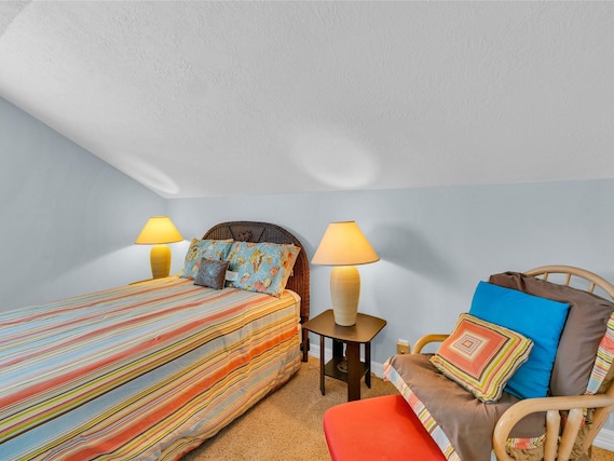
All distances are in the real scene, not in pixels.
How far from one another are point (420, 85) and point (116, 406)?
196cm

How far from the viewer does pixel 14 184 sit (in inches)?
106

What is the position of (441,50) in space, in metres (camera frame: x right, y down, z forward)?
(0.55, -0.74, 1.22)

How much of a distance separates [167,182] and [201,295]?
1.59 meters

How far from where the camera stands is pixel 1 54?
204cm

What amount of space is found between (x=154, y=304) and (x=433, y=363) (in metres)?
1.75

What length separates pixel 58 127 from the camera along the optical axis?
2.83 metres

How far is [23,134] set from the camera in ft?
8.95

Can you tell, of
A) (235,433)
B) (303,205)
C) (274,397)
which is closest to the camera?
(235,433)

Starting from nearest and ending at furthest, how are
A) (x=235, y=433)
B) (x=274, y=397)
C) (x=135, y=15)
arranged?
(x=135, y=15), (x=235, y=433), (x=274, y=397)

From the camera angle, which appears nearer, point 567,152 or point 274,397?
point 567,152

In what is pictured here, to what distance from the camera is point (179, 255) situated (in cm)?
362

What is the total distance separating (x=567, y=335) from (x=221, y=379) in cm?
165

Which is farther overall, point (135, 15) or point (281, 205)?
point (281, 205)

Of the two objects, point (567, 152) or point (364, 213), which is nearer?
point (567, 152)

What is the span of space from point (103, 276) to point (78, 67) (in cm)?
220

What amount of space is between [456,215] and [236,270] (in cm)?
174

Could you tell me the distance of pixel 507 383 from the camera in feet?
3.94

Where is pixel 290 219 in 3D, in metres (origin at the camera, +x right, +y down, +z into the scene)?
(-0.15, -0.10, 2.72)

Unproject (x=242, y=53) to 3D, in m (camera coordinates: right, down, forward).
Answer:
(-0.32, -0.89, 1.50)

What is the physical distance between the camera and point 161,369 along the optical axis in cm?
146

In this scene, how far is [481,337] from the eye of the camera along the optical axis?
1251mm

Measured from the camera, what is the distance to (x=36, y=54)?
1.93m
